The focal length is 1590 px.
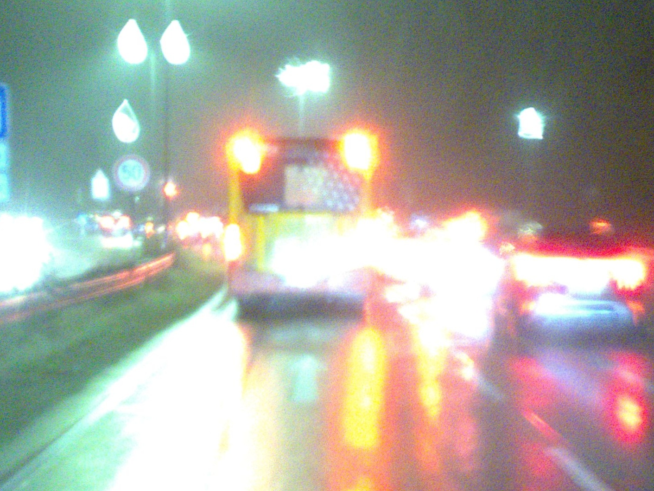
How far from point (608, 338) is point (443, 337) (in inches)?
523

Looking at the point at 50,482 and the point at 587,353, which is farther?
the point at 587,353

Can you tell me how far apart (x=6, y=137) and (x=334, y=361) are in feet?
34.7

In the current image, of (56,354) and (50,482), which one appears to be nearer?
(50,482)

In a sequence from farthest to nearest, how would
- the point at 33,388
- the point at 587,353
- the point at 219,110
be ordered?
the point at 219,110 > the point at 587,353 > the point at 33,388

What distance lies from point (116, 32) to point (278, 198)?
9616 millimetres

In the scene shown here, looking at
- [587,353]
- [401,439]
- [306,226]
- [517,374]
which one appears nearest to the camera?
[401,439]

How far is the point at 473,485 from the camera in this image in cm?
972

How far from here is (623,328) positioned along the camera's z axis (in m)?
20.7

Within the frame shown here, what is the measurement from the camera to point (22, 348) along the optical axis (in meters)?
16.8

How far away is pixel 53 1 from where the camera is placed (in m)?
17.5

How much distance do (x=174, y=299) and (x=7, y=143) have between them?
50.1 ft

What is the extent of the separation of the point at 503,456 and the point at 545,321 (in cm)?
983

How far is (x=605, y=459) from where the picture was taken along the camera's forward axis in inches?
435

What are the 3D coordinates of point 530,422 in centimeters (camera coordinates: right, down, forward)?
(165, 142, 1280)

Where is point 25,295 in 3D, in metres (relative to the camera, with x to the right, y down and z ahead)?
(-3.74, 0.61, 19.77)

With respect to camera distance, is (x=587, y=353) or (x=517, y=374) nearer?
(x=517, y=374)

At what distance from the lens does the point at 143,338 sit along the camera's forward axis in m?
21.8

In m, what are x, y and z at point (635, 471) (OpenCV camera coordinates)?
(2.01, 1.46, 10.30)

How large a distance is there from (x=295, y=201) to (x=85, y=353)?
29.6 feet

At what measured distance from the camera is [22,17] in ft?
57.3

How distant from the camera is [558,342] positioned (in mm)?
20684

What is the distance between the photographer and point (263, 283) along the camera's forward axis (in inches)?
1067
